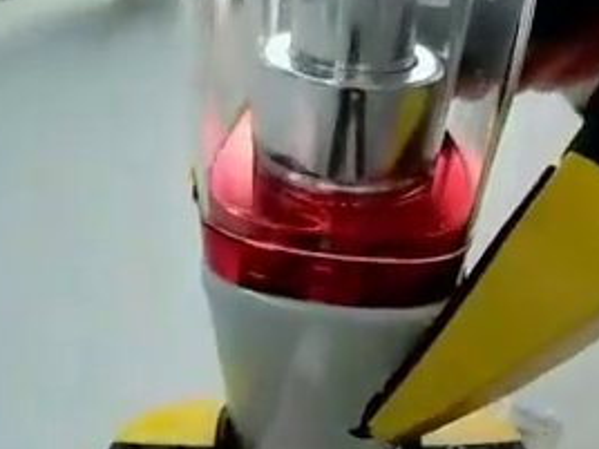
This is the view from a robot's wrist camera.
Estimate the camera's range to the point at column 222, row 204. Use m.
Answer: Depth: 0.066 m.
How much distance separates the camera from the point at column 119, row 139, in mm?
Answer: The depth is 340 mm.
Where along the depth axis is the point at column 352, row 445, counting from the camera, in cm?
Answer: The depth is 8.5 cm.
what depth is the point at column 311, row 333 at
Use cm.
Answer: I'd estimate 6.6 cm.
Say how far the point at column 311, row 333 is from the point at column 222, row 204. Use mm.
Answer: 22 mm
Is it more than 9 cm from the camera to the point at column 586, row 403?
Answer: yes
